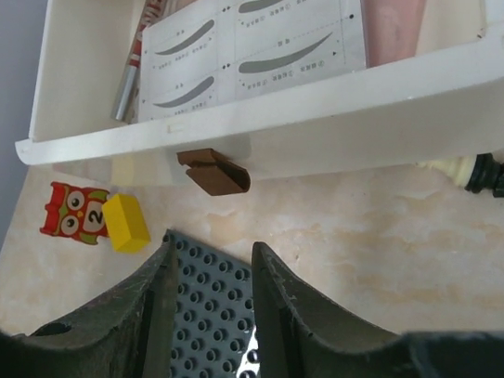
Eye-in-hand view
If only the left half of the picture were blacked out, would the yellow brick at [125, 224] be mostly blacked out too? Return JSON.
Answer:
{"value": "yes"}
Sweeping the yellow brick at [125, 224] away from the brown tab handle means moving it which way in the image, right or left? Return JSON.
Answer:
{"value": "left"}
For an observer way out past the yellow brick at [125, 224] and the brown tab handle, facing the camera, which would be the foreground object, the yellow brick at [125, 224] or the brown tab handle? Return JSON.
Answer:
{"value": "the yellow brick"}
